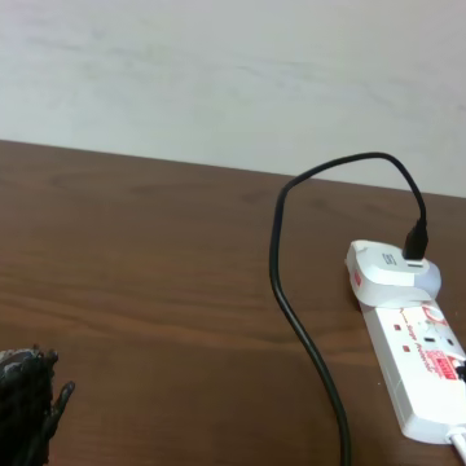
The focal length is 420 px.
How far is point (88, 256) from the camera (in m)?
0.398
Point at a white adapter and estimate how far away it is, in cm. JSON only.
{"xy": [396, 284], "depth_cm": 33.8}
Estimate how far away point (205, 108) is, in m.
0.582
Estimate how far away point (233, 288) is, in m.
0.383
